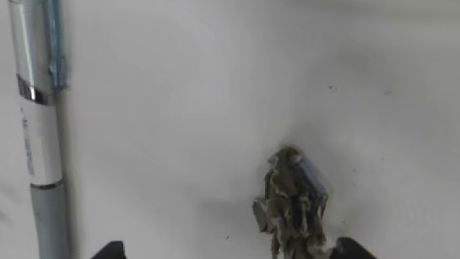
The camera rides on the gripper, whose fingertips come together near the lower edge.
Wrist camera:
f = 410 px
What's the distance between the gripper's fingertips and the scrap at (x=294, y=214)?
approximately 1.3 inches
